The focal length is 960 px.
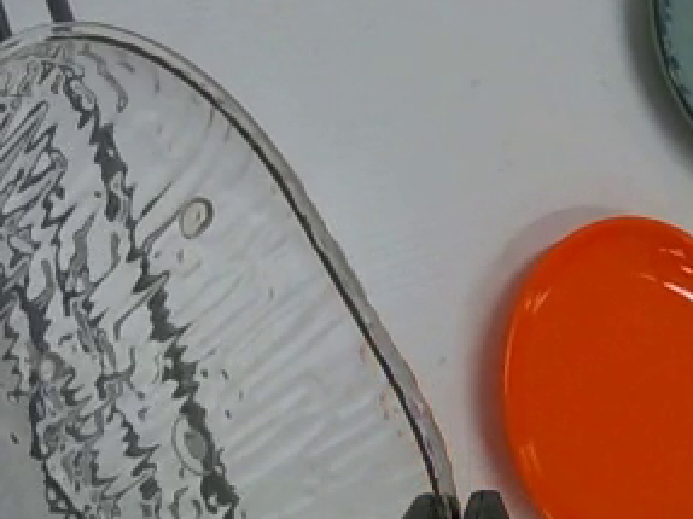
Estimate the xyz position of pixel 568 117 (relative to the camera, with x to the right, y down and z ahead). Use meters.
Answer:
(0.097, -0.062, 0.419)

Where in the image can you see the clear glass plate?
(129, 360)

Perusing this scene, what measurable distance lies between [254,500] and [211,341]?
31mm

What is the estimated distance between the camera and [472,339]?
0.374 metres

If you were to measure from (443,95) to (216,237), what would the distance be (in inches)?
9.15

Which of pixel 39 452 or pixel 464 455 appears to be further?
pixel 464 455

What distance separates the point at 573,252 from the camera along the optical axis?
0.389 meters

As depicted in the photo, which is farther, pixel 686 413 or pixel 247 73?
pixel 686 413

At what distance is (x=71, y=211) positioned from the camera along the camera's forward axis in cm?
18.9

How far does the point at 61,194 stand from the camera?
0.621ft

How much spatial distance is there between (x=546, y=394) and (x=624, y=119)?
13.8 centimetres

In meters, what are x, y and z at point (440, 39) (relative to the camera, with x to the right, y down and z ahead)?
(0.039, -0.088, 0.399)

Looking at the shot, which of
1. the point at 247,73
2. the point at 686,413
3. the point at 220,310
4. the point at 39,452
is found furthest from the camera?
the point at 686,413

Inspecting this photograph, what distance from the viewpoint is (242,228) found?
0.177 metres

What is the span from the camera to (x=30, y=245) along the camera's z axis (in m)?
0.194

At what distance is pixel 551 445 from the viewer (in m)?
0.372

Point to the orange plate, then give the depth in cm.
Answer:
[641, 392], 39.5 cm

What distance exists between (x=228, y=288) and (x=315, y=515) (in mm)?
45

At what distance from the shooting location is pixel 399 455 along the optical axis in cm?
16.8
